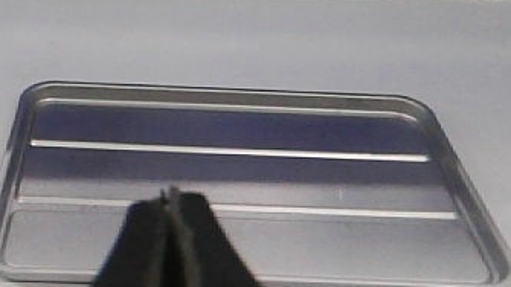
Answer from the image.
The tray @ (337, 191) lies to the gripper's right.
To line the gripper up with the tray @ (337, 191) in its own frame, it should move 0.087 m right and 0.130 m down.
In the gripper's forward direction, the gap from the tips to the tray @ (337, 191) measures 0.233 m.
